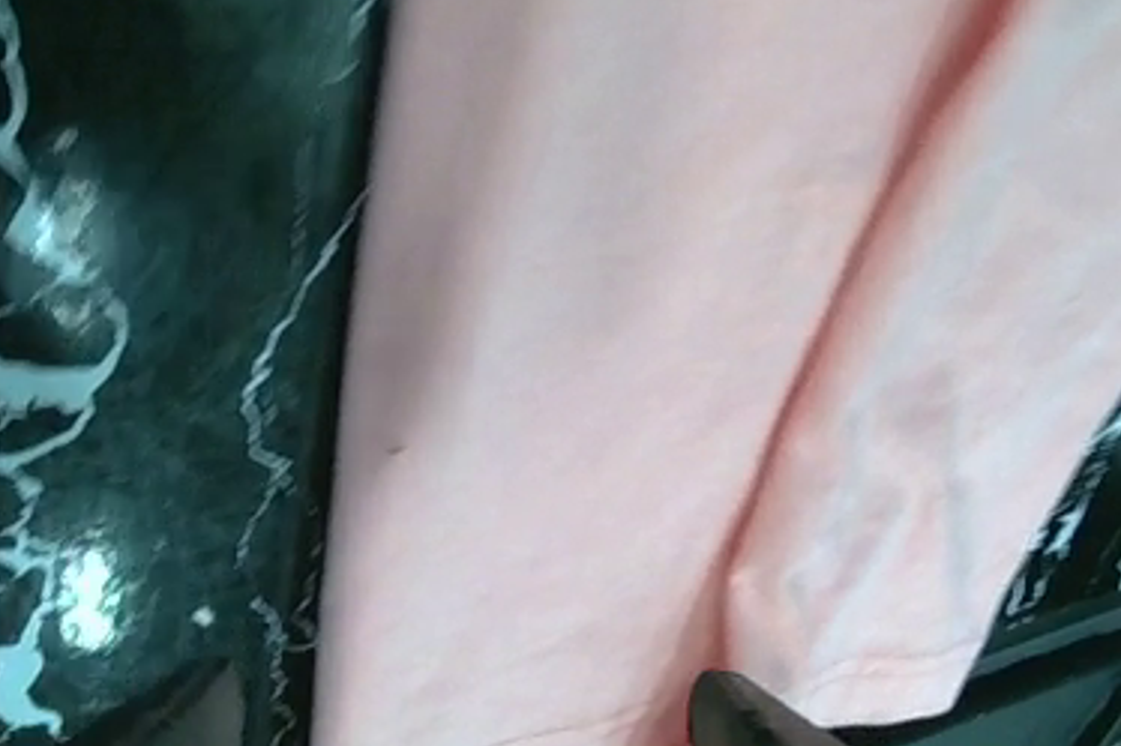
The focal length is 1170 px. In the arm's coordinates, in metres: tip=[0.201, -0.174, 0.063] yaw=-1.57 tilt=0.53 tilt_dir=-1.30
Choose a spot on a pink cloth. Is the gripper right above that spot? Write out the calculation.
Pink cloth: at (822, 139)
Going straight down, the gripper lands at: (297, 459)
Error right in the picture ≈ 0.092 m
Error up in the picture ≈ 0.037 m
Picture right, in the arm's axes = (cos(yaw), sin(yaw)) = (cos(-1.57), sin(-1.57)) = (0.001, -1.000)
Picture up, in the arm's axes = (-sin(yaw), cos(yaw)) = (1.000, 0.001)
Move = error right · picture right + error up · picture up = 0.092 · (0.001, -1.000) + 0.037 · (1.000, 0.001) = (0.037, -0.092) m
New position = tip + move = (0.201, -0.174) + (0.037, -0.092) = (0.238, -0.266) m
Length of the move = √(0.037² + (-0.092)²) = 0.099 m
Lined up (within 0.02 m)? 0.099 ≥ 0.02, so no
